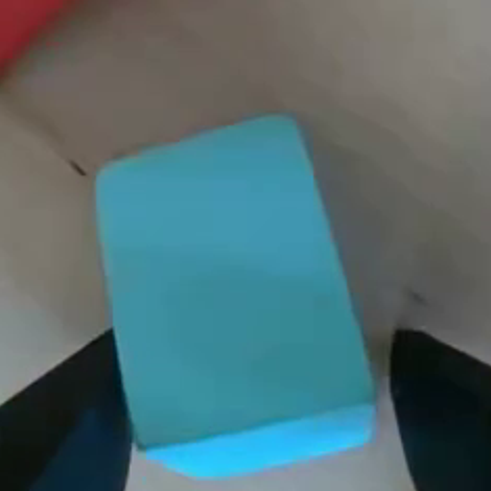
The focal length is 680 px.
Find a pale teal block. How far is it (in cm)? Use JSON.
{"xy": [228, 301], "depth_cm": 8.6}
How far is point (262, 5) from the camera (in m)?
0.092
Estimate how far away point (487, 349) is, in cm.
10.6
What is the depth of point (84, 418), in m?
0.075
